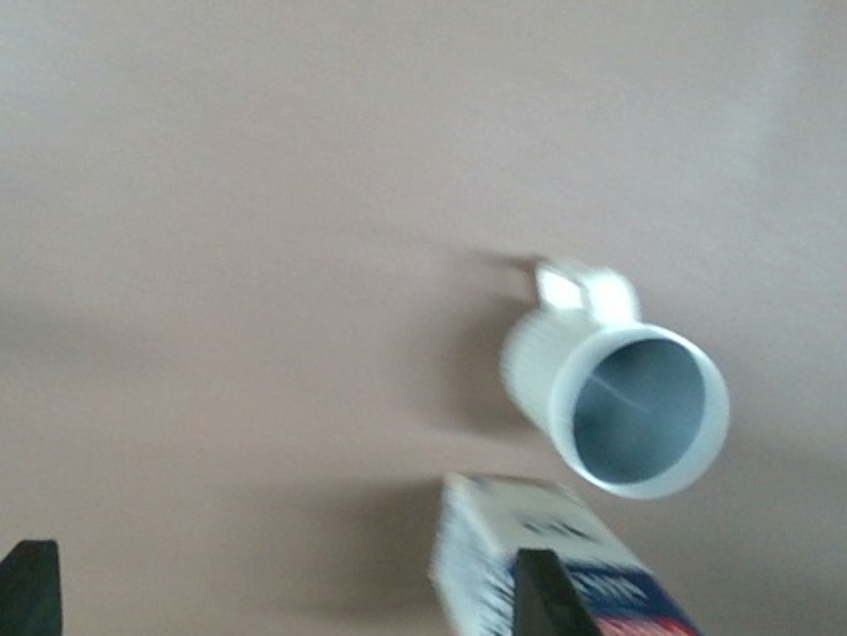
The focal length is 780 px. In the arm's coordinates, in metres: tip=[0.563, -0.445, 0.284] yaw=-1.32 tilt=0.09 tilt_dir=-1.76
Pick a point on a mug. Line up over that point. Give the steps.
Mug: at (622, 395)
Going straight down, the gripper lands at: (281, 344)
Error right in the image ≈ 0.200 m
Error up in the image ≈ -0.036 m
Image right, in the arm's axes = (cos(yaw), sin(yaw)) = (cos(-1.32), sin(-1.32)) = (0.248, -0.969)
Image up, in the arm's axes = (-sin(yaw), cos(yaw)) = (0.969, 0.248)
Move = error right × image right + error up × image up = 0.200 × (0.248, -0.969) + (-0.036) × (0.969, 0.248) = (0.015, -0.203) m
Target = tip + move = (0.563, -0.445) + (0.015, -0.203) = (0.578, -0.648) m
Length of the move = √(0.015² + (-0.203)²) = 0.204 m
Lined up before moving (within 0.02 m)? 0.204 ≥ 0.02, so no
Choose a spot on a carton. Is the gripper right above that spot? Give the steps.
Carton: at (618, 591)
Going straight down, the gripper lands at: (281, 344)
Error right in the image ≈ 0.150 m
Error up in the image ≈ -0.096 m
Image right, in the arm's axes = (cos(yaw), sin(yaw)) = (cos(-1.32), sin(-1.32)) = (0.248, -0.969)
Image up, in the arm's axes = (-sin(yaw), cos(yaw)) = (0.969, 0.248)
Move = error right × image right + error up × image up = 0.150 × (0.248, -0.969) + (-0.096) × (0.969, 0.248) = (-0.056, -0.169) m
Target = tip + move = (0.563, -0.445) + (-0.056, -0.169) = (0.507, -0.614) m
Length of the move = √((-0.056)² + (-0.169)²) = 0.178 m
Lined up (within 0.02 m)? 0.178 ≥ 0.02, so no
